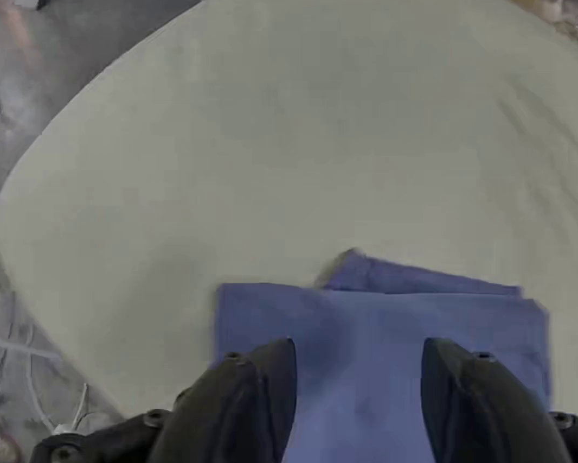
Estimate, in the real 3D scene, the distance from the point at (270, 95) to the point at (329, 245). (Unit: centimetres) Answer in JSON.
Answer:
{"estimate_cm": 19.4}
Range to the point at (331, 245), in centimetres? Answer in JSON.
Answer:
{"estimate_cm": 25.7}
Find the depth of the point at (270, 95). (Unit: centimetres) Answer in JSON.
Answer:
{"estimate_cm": 33.6}
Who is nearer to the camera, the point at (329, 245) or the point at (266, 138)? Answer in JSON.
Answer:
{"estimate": "point at (329, 245)"}
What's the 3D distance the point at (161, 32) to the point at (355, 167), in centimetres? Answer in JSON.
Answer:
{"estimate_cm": 38.9}
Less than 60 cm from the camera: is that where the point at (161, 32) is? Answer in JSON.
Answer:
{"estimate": true}
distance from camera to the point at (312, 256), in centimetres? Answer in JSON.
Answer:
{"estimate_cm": 25.2}
